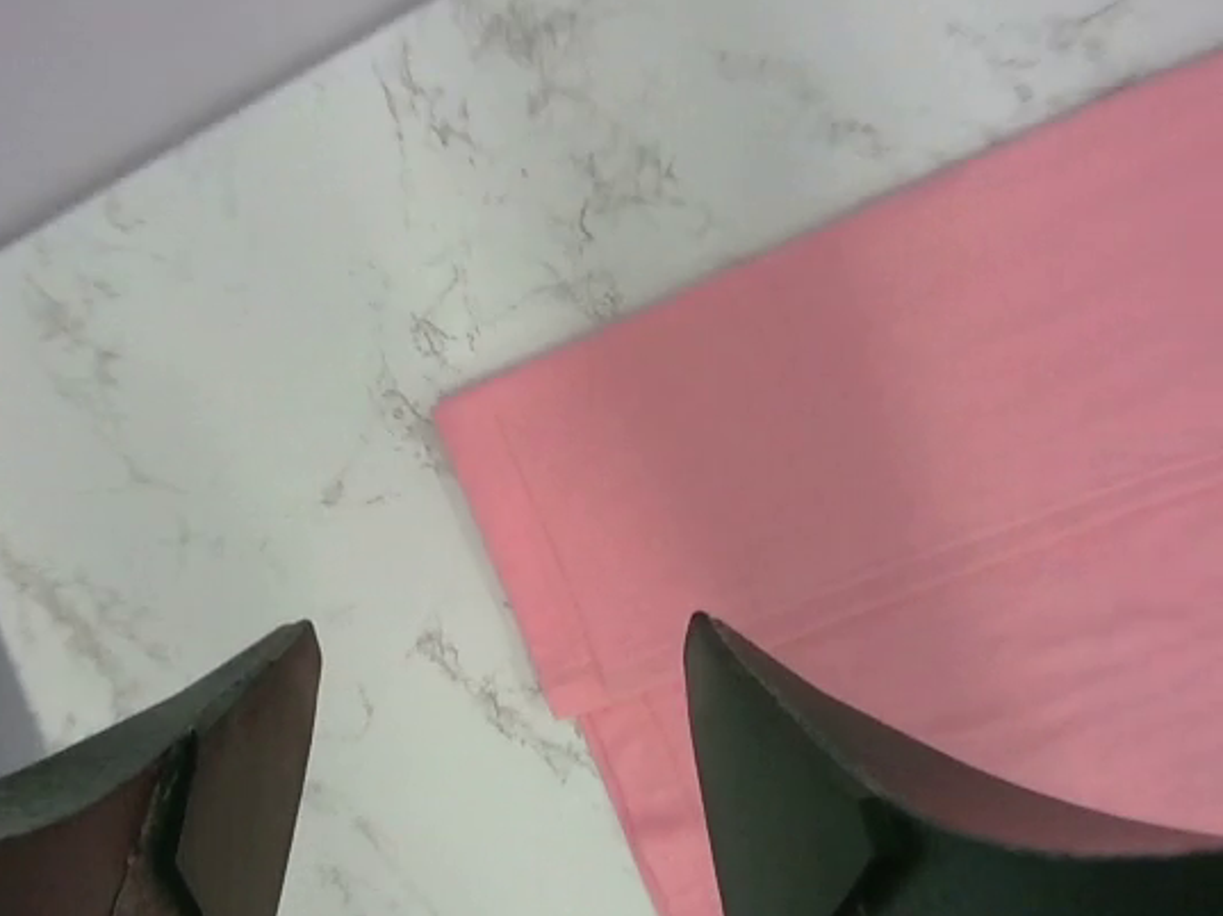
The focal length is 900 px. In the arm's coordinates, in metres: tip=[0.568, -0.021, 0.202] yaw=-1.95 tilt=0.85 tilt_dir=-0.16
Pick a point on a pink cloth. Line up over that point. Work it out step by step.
Pink cloth: pixel (912, 445)
Spot straight below the gripper: (631, 547)
Error right in the image ~ 0.099 m
Error up in the image ~ 0.037 m
Image right, in the arm's axes = (cos(yaw), sin(yaw)) = (cos(-1.95), sin(-1.95)) = (-0.370, -0.929)
Image up, in the arm's axes = (-sin(yaw), cos(yaw)) = (0.929, -0.370)
Move = error right * image right + error up * image up = 0.099 * (-0.370, -0.929) + 0.037 * (0.929, -0.370) = (-0.002, -0.106) m
Goal = tip + move = (0.568, -0.021) + (-0.002, -0.106) = (0.566, -0.127) m
Length of the move = sqrt((-0.002)**2 + (-0.106)**2) = 0.106 m
Lined up before the move (within 0.02 m)? 0.106 >= 0.02, so no
